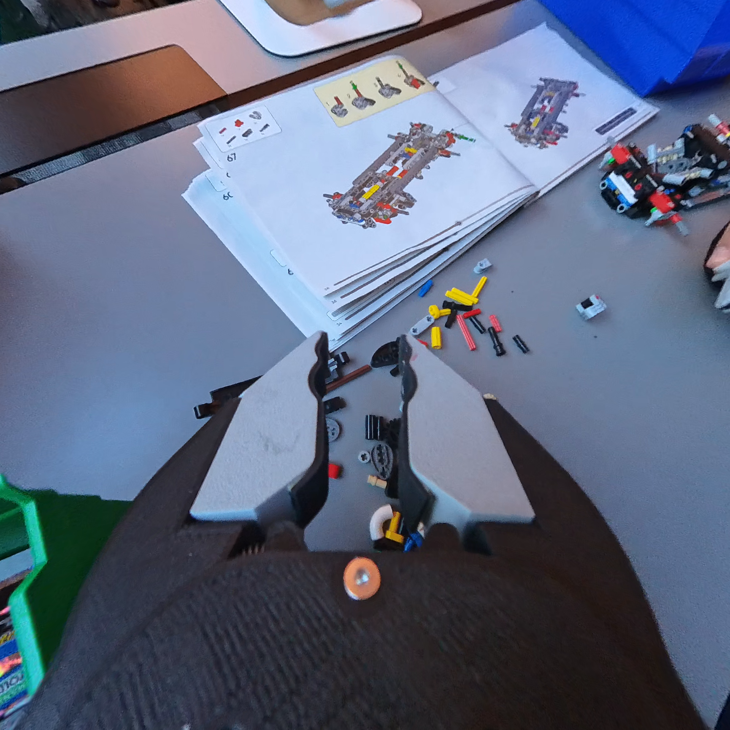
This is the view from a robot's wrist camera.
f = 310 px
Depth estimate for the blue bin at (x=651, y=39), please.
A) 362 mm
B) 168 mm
A)
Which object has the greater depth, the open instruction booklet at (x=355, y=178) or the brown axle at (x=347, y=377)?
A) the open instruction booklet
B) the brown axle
A)
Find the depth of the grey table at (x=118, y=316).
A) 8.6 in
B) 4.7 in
A)
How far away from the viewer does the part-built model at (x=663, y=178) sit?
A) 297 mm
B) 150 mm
A)
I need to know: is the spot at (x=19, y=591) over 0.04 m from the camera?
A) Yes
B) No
A)
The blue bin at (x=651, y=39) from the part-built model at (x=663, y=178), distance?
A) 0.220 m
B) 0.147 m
A)
